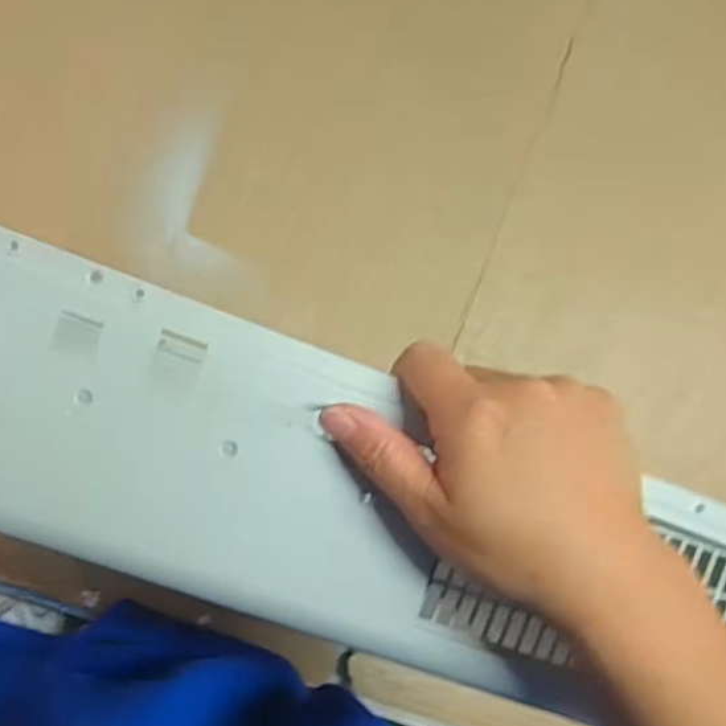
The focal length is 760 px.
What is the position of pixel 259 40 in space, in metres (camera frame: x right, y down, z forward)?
(-0.082, -0.247, 0.621)

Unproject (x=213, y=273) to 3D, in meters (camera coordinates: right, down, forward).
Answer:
(-0.121, -0.071, 0.617)

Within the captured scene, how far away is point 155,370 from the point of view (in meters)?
0.289

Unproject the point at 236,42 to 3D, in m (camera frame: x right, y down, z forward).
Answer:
(-0.100, -0.243, 0.613)

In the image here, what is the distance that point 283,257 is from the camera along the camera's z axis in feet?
2.107

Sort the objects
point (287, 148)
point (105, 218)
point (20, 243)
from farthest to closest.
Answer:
point (287, 148), point (105, 218), point (20, 243)

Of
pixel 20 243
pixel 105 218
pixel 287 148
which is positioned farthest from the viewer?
pixel 287 148

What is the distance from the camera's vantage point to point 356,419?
0.295 metres

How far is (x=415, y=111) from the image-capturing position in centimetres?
66.8

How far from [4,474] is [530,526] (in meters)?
0.196

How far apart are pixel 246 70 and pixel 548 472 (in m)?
0.458

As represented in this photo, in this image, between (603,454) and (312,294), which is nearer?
(603,454)

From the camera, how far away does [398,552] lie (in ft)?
1.013

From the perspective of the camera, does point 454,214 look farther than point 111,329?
Yes

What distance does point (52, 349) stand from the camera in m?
0.282

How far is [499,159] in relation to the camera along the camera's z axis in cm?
67.4

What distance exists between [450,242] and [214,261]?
200 millimetres

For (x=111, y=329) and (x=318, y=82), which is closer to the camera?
(x=111, y=329)

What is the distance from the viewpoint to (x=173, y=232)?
604 mm

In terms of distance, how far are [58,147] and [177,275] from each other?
5.00 inches

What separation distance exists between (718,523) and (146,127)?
473mm

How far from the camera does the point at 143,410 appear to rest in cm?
28.8

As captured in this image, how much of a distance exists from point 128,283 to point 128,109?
1.134 feet
